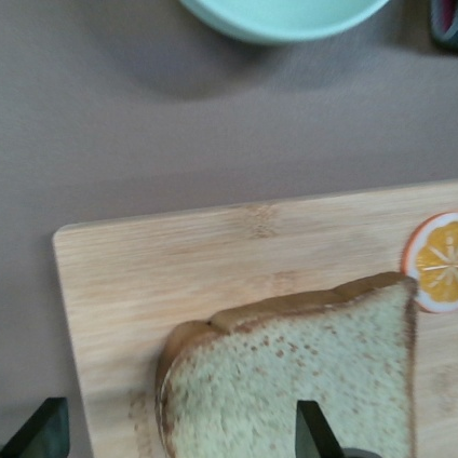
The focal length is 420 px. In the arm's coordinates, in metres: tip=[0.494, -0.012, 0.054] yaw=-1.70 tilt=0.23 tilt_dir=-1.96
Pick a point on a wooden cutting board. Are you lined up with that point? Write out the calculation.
Wooden cutting board: pixel (145, 270)
Spot straight below the gripper: (173, 375)
Gap right in the image ≈ -0.010 m
Gap up in the image ≈ 0.048 m
Image right, in the arm's axes = (cos(yaw), sin(yaw)) = (cos(-1.70), sin(-1.70)) = (-0.129, -0.992)
Image up, in the arm's axes = (-sin(yaw), cos(yaw)) = (0.992, -0.129)
Move = gap right · image right + gap up · image up = -0.010 · (-0.129, -0.992) + 0.048 · (0.992, -0.129) = (0.049, 0.004) m
Target = tip + move = (0.494, -0.012) + (0.049, 0.004) = (0.543, -0.008) m
Length of the move = √(0.049² + 0.004²) = 0.049 m
Lined up (within 0.02 m)? 0.049 ≥ 0.02, so no
